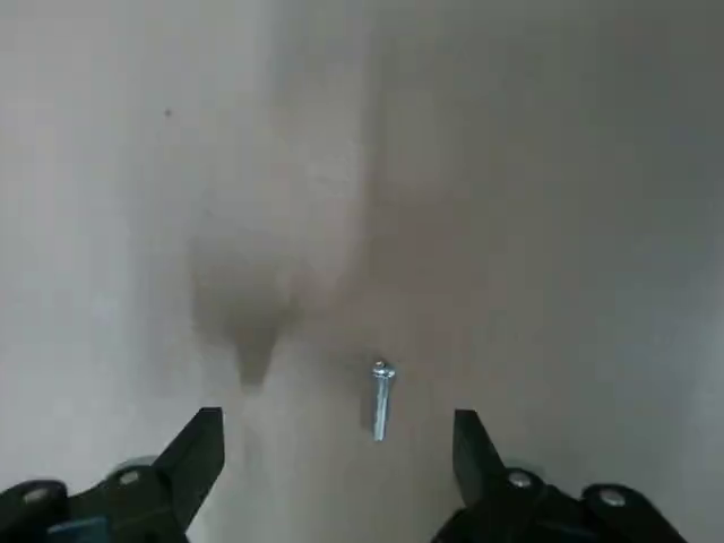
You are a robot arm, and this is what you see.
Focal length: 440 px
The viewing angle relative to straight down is 13 deg.
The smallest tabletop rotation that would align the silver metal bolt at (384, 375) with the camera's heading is 1 deg.
